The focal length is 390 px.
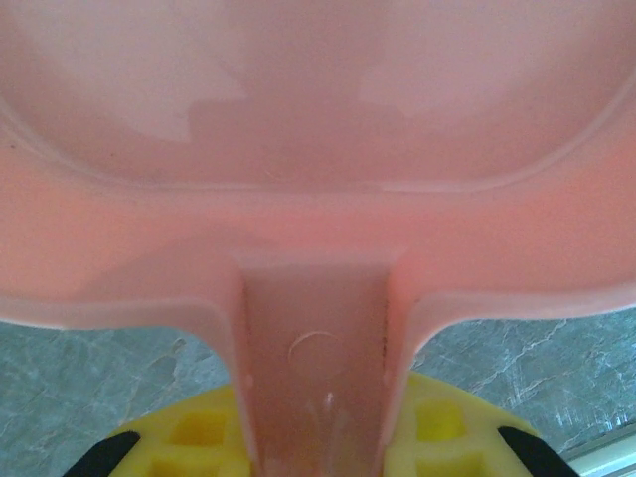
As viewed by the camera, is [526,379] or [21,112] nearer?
[21,112]

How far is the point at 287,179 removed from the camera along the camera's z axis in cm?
7.6

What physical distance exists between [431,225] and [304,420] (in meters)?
0.04

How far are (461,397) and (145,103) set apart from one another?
0.08 m

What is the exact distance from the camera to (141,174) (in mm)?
76

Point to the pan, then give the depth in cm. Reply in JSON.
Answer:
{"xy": [318, 149], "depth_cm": 7.4}

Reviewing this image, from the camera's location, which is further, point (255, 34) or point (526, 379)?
point (526, 379)

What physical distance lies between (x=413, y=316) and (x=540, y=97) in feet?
0.17

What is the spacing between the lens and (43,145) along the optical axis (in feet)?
0.24

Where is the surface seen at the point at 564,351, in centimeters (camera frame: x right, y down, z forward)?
(13.9, 6.2, 21.4)

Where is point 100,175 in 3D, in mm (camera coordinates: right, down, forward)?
(-41, -12, 75)

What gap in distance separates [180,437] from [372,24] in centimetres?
7.9

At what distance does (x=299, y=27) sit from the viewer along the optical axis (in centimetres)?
6.7

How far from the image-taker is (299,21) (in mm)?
67

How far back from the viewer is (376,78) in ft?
0.23

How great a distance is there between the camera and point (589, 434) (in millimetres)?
243

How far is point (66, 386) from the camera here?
0.21 meters
